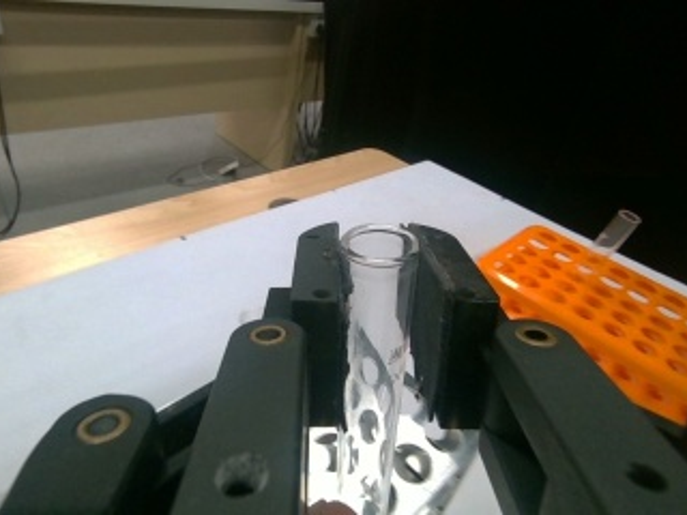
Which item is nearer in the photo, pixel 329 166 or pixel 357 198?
pixel 357 198

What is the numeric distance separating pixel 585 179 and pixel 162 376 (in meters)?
1.09

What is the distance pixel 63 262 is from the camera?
1.311 ft

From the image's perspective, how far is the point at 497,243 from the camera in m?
0.52

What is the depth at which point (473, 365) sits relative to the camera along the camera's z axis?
82mm

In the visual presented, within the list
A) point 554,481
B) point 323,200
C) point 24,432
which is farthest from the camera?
point 323,200

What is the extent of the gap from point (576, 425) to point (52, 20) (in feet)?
5.11

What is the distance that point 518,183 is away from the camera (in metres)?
1.24

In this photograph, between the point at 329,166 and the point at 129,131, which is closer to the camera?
the point at 329,166

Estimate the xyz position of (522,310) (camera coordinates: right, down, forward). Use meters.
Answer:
(0.147, 0.043, 0.388)

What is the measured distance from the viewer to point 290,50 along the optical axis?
1758 millimetres

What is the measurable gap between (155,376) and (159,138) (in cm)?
209.9

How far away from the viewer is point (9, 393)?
0.881 feet

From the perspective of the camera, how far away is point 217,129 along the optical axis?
2267 millimetres

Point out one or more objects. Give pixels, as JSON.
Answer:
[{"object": "clear glass test tube", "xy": [370, 348]}]

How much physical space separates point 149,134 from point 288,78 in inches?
31.17

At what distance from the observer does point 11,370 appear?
282 mm

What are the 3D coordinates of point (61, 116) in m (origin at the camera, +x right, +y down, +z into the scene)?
(-0.841, -0.419, 1.347)
